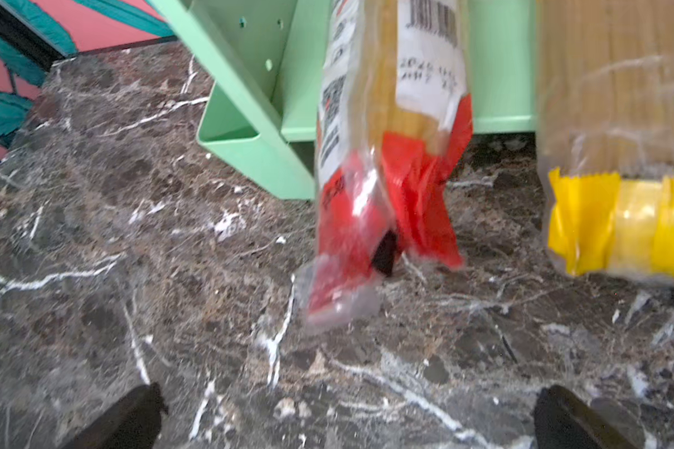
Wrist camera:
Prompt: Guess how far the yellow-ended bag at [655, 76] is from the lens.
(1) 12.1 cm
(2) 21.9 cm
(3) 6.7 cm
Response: 1

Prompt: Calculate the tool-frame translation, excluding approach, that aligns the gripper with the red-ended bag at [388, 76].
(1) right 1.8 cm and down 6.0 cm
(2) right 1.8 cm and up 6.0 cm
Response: 2

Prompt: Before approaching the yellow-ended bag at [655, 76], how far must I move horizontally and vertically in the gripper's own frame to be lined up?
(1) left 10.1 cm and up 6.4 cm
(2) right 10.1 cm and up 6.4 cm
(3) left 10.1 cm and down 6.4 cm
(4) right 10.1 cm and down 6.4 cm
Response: 2

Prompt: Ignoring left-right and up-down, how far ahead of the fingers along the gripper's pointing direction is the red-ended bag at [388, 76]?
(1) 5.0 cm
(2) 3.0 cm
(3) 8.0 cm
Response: 3

